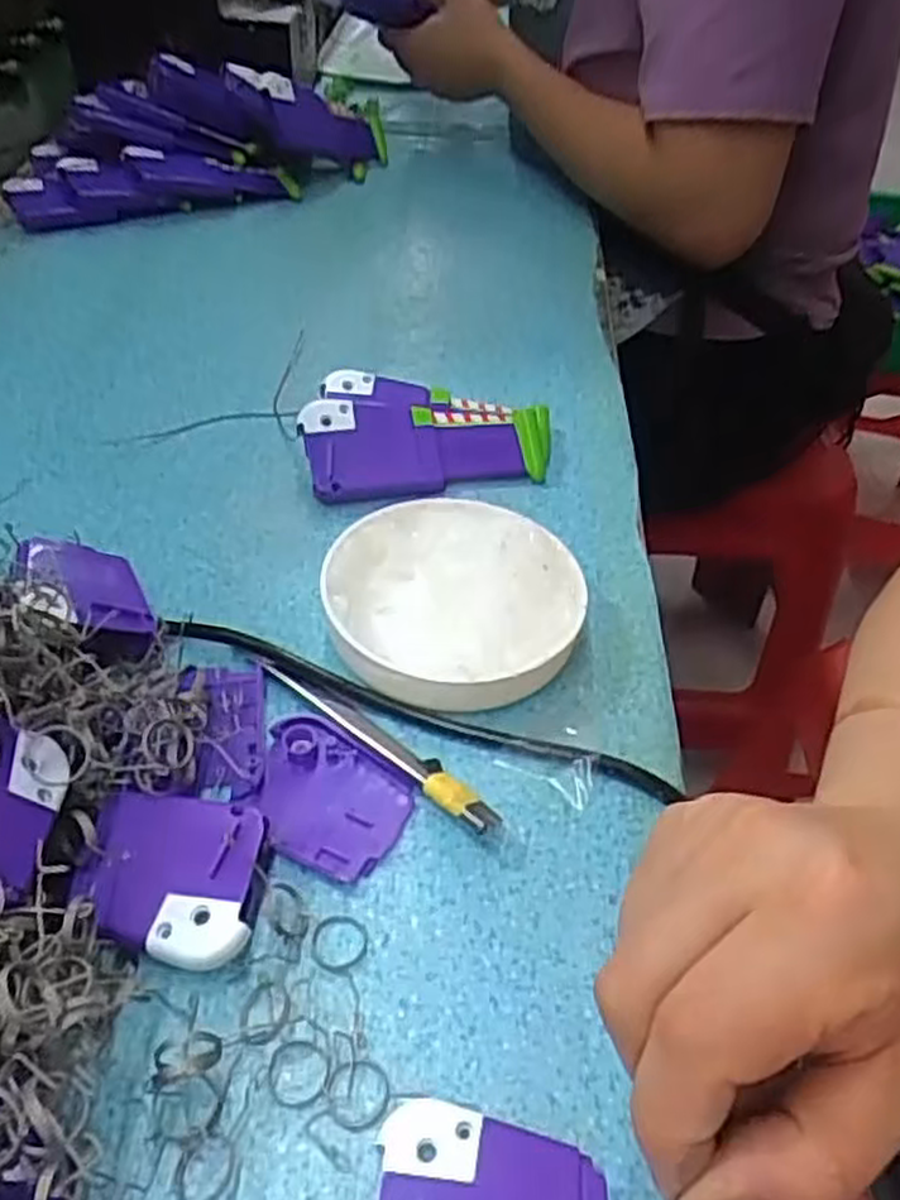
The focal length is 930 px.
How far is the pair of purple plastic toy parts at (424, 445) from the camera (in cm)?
48.4
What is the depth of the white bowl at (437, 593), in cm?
38.9
